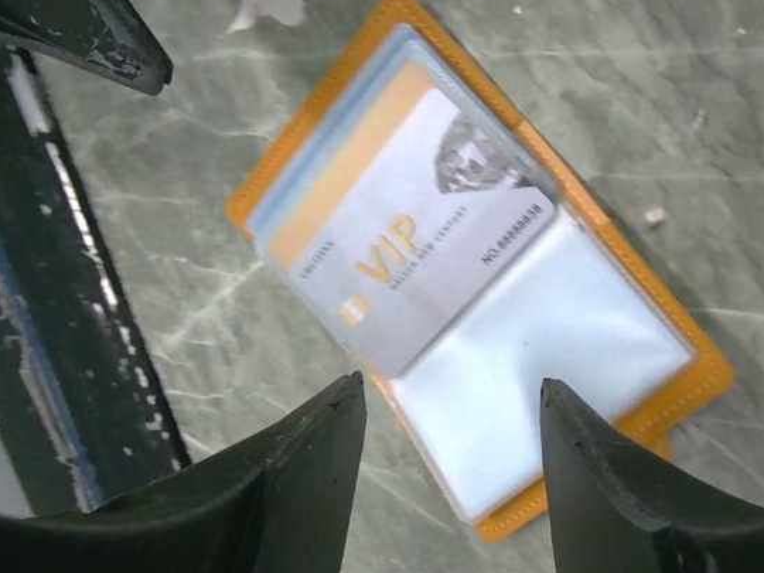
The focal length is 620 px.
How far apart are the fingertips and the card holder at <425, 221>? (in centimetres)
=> 7 cm
